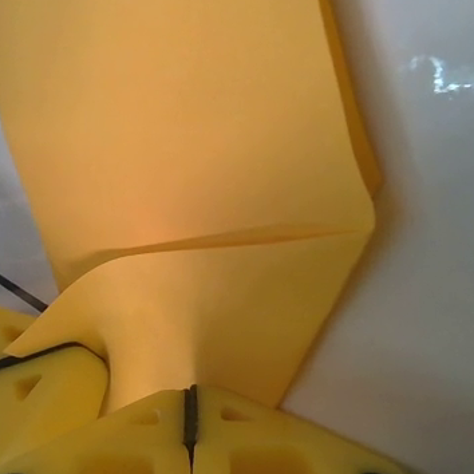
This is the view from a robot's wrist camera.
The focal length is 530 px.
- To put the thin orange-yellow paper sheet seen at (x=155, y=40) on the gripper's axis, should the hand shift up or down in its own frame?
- up
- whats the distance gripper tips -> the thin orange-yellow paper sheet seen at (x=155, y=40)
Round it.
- 0.06 m
